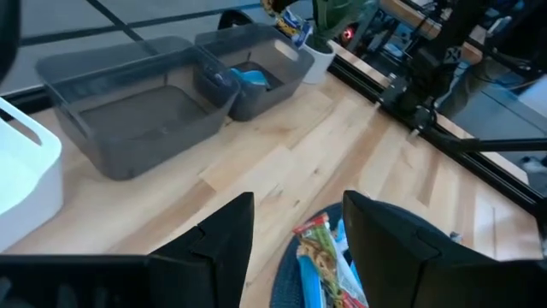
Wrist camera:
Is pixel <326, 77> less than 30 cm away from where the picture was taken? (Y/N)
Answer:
N
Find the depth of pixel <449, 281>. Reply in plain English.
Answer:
From the lens, pixel <449, 281> is about 5.1 cm away.
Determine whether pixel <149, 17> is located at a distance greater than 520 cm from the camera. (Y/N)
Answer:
N
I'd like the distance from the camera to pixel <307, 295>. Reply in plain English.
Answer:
Relative to the camera, pixel <307, 295> sits at a depth of 29.1 cm.
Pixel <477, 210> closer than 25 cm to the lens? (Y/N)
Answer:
N
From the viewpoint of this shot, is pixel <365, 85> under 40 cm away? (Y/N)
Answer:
N
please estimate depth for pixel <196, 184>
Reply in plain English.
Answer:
Pixel <196, 184> has a depth from the camera of 34.9 cm.
